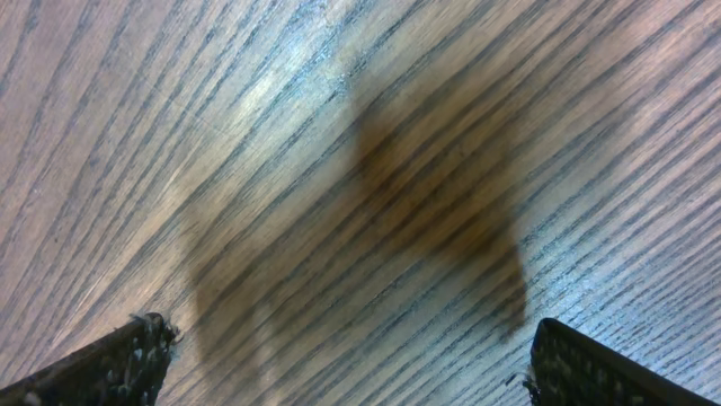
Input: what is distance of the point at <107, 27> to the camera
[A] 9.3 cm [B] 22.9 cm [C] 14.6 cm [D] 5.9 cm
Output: A
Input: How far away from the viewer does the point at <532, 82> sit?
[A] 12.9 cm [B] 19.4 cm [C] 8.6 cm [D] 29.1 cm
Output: C
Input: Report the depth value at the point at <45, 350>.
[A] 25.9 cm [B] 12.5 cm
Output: B
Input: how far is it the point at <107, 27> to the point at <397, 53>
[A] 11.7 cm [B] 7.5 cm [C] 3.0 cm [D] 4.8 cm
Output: B
